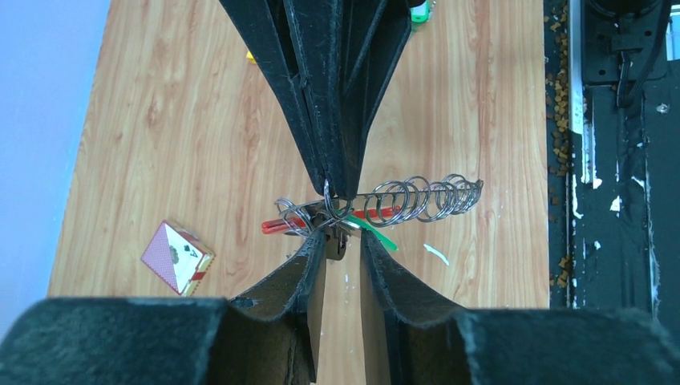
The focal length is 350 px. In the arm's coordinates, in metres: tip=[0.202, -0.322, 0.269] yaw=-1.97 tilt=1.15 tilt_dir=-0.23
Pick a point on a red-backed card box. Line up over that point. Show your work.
Red-backed card box: at (178, 257)
Going straight down, the gripper lands at: (420, 261)
Gap right in the image ≈ -0.311 m
Gap up in the image ≈ 0.003 m
Image right, in the arm's axes = (cos(yaw), sin(yaw)) = (cos(-1.97), sin(-1.97)) = (-0.389, -0.921)
Image up, in the arm's axes = (-sin(yaw), cos(yaw)) = (0.921, -0.389)
Move = gap right × image right + gap up × image up = -0.311 × (-0.389, -0.921) + 0.003 × (0.921, -0.389) = (0.124, 0.285) m
New position = tip + move = (0.202, -0.322) + (0.124, 0.285) = (0.326, -0.037) m
Length of the move = √(0.124² + 0.285²) = 0.311 m
Already lined up (within 0.02 m)? 0.311 ≥ 0.02, so no
